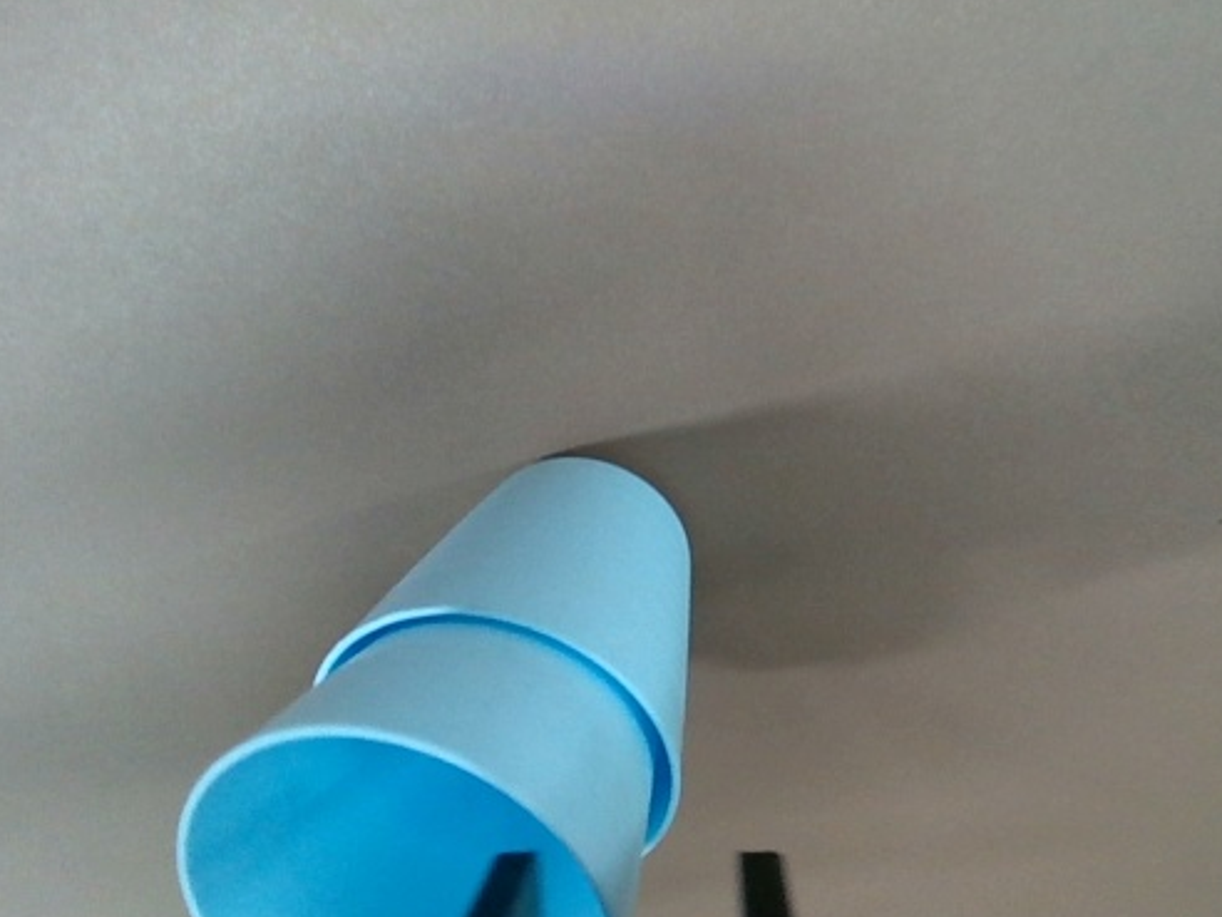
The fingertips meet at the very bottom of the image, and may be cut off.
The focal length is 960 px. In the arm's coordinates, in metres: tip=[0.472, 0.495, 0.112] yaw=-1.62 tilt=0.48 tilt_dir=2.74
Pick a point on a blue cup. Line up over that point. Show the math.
Blue cup: pixel (500, 711)
Where the gripper would land: (638, 898)
Offset right in the picture ≈ -0.020 m
Offset up in the picture ≈ 0.039 m
Picture right, in the arm's axes = (cos(yaw), sin(yaw)) = (cos(-1.62), sin(-1.62)) = (-0.049, -0.999)
Picture up, in the arm's axes = (-sin(yaw), cos(yaw)) = (0.999, -0.049)
Move = offset right * picture right + offset up * picture up = -0.020 * (-0.049, -0.999) + 0.039 * (0.999, -0.049) = (0.040, 0.018) m
Target = tip + move = (0.472, 0.495) + (0.040, 0.018) = (0.512, 0.513) m
Length of the move = sqrt(0.040^2 + 0.018^2) = 0.044 m
Already lined up (within 0.02 m)? 0.044 >= 0.02, so no
